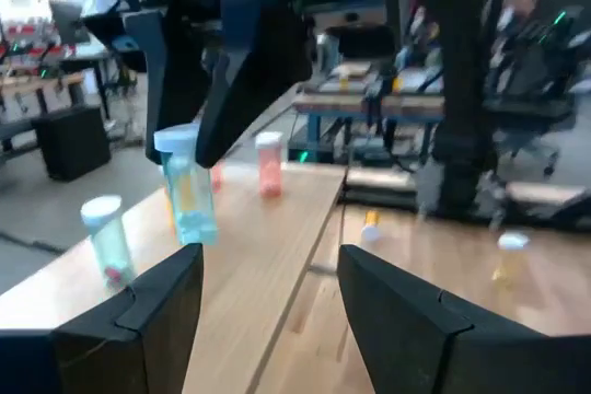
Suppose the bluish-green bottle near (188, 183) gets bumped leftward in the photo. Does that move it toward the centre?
No
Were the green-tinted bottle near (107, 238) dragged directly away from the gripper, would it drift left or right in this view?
Left
